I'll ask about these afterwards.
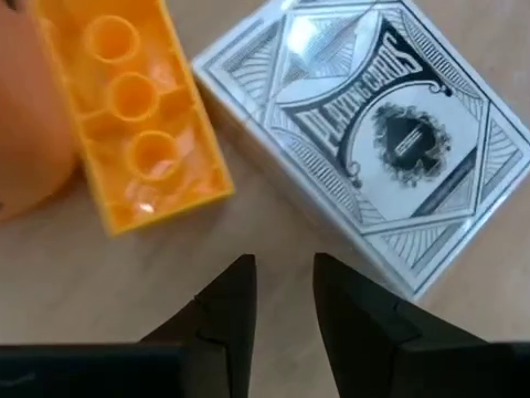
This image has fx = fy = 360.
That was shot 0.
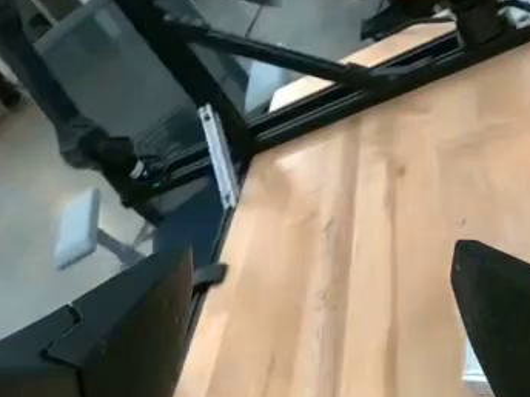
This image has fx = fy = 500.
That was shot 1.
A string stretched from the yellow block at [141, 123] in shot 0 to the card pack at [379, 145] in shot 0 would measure 2.5 inches.
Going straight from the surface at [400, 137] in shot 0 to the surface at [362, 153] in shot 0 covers 0.5 inches.
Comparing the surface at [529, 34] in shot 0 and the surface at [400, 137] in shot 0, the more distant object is the surface at [529, 34] in shot 0.
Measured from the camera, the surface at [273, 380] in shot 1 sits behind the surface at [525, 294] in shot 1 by 13.9 inches.
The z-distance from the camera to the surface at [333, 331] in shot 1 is 16.9 inches.
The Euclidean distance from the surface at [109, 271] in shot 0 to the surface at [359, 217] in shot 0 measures 2.9 inches.
